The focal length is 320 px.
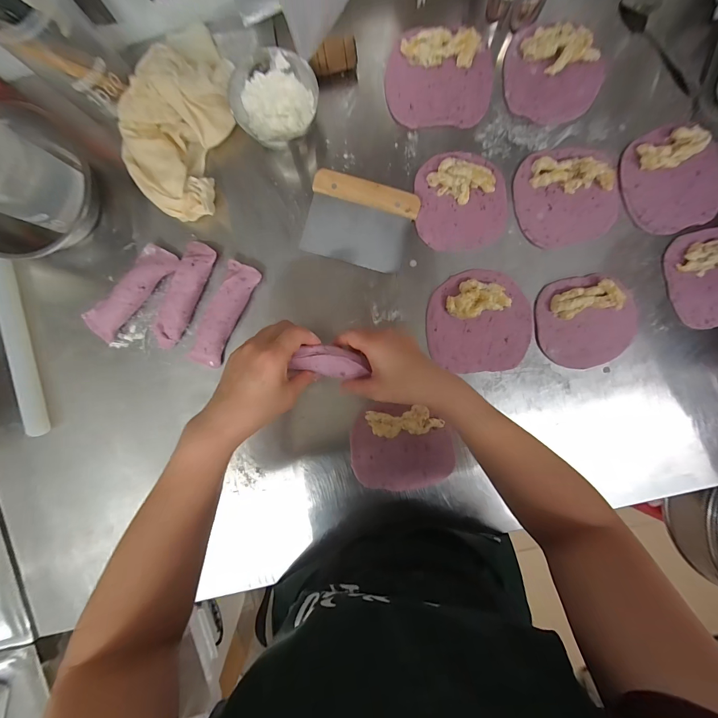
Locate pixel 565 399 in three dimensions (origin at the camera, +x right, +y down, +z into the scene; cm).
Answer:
(30.5, 6.0, 47.8)

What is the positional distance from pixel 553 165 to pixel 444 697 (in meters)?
0.57

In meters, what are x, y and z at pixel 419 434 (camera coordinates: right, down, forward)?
(0.086, 0.109, 0.463)

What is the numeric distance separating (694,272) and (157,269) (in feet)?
2.48

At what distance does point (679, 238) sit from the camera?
17.95 inches

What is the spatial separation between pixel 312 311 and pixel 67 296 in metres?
0.37

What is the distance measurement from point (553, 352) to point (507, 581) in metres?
0.32

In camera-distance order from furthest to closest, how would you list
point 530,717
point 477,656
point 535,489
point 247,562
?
point 247,562 > point 535,489 > point 477,656 > point 530,717

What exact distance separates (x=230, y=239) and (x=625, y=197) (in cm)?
56.8

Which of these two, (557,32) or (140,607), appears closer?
(140,607)

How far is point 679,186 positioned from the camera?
1.448 ft

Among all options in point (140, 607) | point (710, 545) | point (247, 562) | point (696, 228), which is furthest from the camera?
point (710, 545)

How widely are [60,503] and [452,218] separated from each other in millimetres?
716

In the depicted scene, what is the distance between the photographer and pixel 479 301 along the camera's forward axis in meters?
0.45

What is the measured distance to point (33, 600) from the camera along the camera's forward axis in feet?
1.65

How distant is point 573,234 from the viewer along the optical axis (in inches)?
17.89

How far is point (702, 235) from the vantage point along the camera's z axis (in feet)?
1.46

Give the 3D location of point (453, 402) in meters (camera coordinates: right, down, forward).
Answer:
(0.095, 0.044, 0.323)

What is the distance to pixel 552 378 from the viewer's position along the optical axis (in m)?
0.47

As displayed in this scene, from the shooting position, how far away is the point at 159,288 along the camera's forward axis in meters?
0.47

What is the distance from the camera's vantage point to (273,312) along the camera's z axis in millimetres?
510

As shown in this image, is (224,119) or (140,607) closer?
(140,607)

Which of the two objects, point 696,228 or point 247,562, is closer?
point 696,228
